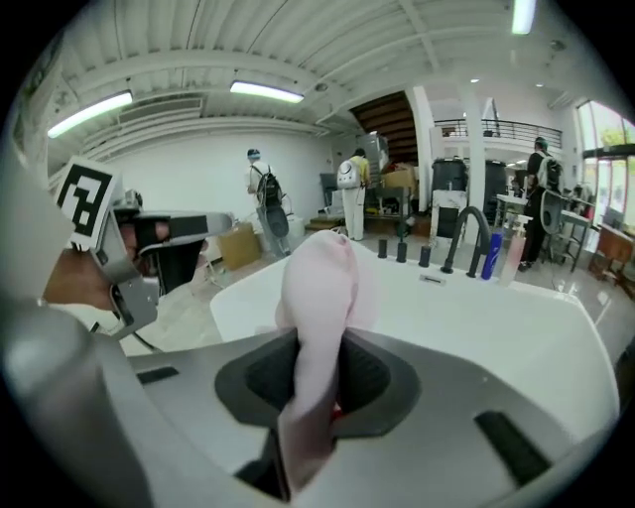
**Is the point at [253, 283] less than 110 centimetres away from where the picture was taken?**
Yes.

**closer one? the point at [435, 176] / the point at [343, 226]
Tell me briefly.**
The point at [435, 176], it seems.

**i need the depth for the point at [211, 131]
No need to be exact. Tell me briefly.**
Close to 191 centimetres.

